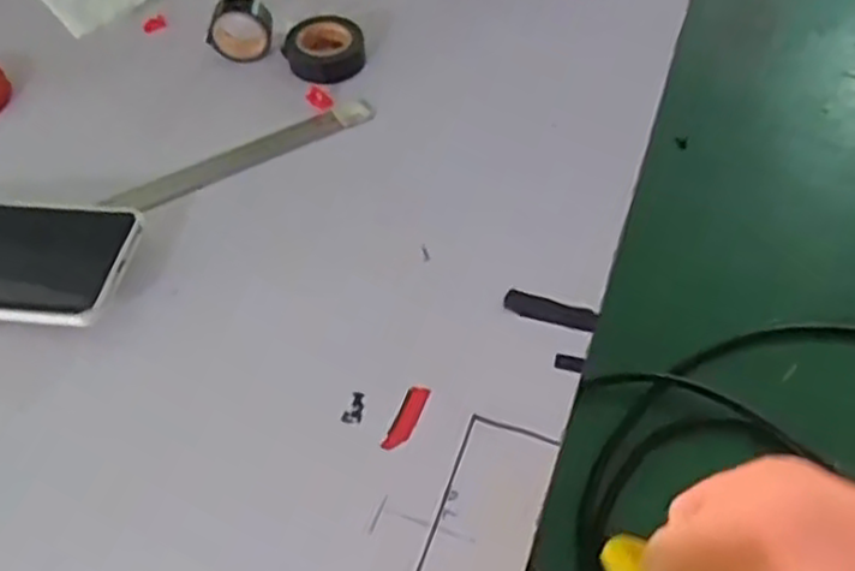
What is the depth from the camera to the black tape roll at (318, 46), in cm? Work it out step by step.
Edge pixels: (281, 49), (365, 49)
True size parallel to the image plane ≈ 5.7 cm
Size in pixels = 365 - 281 = 84 px
Focal length ≈ 870 px
Distance from the camera = focal length * true size / size in pixels = 870 * 5.7 / 84 = 59.0 cm
